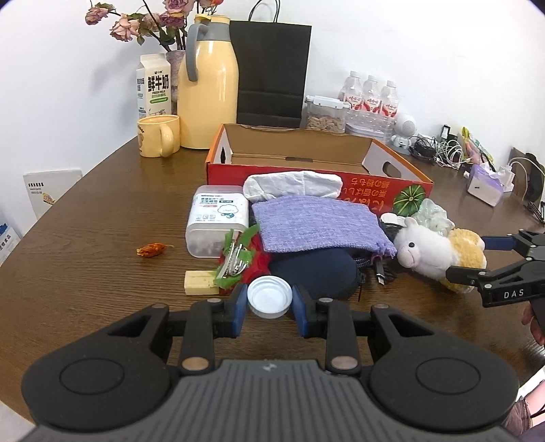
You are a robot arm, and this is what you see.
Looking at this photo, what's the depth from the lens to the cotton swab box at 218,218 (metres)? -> Roughly 0.247 m
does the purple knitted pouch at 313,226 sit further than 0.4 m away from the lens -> No
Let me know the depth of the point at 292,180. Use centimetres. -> Roughly 27.6 cm
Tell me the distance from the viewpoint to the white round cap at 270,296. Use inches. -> Roughly 5.7 in
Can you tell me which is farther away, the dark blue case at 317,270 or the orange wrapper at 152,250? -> The orange wrapper
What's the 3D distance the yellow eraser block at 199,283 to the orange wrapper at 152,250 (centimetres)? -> Roughly 7.2 cm
